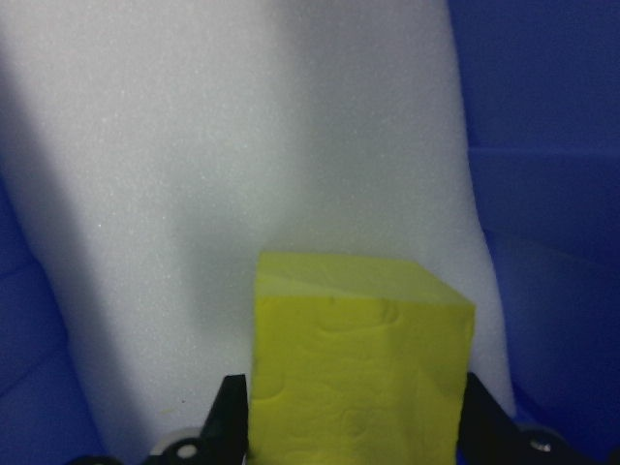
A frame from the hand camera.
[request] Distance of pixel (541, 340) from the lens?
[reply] I'd estimate 16.2 cm.
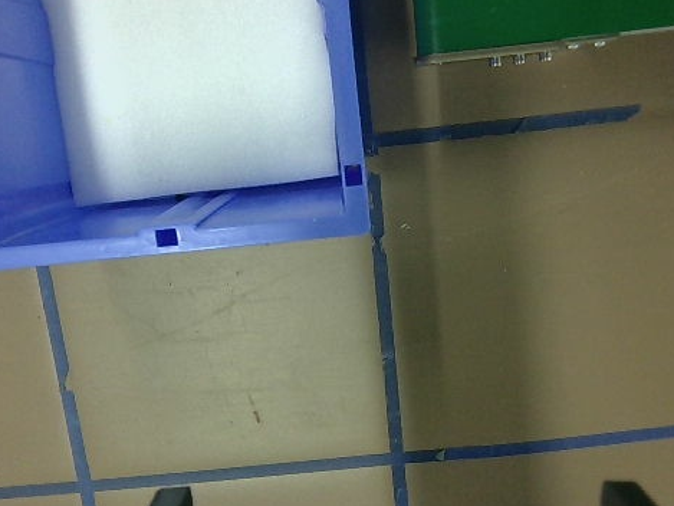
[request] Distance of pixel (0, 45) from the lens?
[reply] I'd estimate 36.2 cm.
